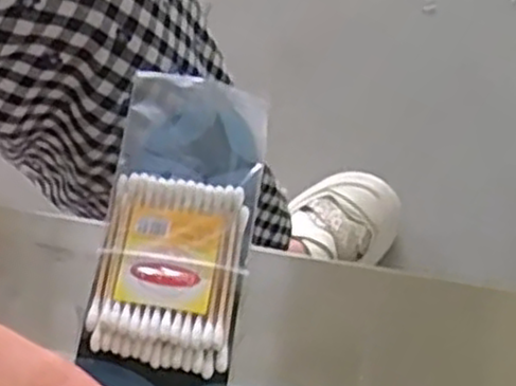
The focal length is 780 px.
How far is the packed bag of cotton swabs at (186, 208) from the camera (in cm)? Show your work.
Edges: (206, 81), (152, 369)
Real size ≈ 12.7 cm
Size in the image = √((206 − 152)² + (369 − 81)²) = 293 px
Depth = focal length × real size / size in the image = 780 × 12.7 / 293 = 33.8 cm
